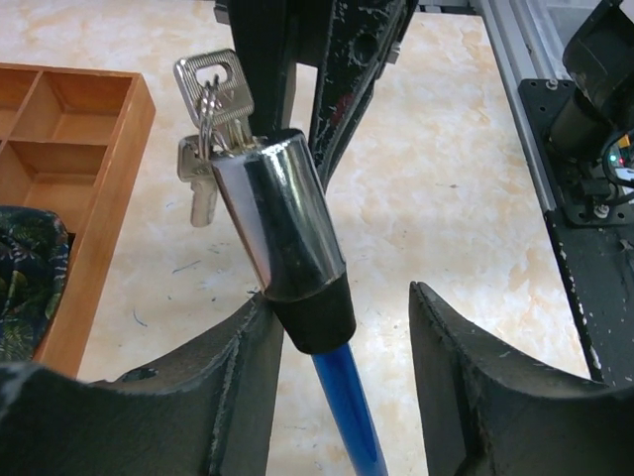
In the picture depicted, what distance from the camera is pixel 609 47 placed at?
327mm

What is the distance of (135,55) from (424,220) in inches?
14.74

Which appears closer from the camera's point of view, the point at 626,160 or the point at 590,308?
the point at 590,308

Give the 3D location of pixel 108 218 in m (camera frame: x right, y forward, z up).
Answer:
(-0.171, 0.363, 0.016)

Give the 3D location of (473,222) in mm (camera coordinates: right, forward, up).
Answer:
(149, 397, 15)

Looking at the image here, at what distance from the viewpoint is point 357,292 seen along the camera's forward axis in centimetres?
36.2

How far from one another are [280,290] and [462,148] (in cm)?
38.4

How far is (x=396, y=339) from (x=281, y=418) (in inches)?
4.20

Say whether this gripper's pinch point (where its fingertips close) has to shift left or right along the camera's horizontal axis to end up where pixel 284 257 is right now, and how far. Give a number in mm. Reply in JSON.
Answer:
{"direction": "left", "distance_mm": 18}

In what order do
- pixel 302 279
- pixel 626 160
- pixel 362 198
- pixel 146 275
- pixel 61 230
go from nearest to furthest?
1. pixel 302 279
2. pixel 61 230
3. pixel 146 275
4. pixel 362 198
5. pixel 626 160

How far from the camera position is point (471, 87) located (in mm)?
488

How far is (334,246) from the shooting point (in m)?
0.11

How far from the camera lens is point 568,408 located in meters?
0.04

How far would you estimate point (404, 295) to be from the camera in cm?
36.1

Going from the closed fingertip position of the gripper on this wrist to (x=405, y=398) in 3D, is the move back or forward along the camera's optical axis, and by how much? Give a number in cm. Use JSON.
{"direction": "forward", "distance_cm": 17.1}

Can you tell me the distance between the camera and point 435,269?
373mm

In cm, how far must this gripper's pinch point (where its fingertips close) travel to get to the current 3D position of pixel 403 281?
22.9

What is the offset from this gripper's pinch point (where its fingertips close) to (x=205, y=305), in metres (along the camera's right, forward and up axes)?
(-0.100, 0.204, -0.036)

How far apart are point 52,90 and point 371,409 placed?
1.355 feet

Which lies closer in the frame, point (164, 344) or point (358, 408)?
point (358, 408)

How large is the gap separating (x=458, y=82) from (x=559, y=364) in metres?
0.33

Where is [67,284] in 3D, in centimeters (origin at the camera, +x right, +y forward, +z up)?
(-17.2, 30.6, -3.2)

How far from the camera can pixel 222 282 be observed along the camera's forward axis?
0.36m

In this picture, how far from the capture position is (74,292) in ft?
1.03

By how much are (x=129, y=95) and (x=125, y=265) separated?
0.15m

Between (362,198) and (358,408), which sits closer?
(358,408)

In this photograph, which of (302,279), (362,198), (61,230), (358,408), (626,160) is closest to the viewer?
(302,279)
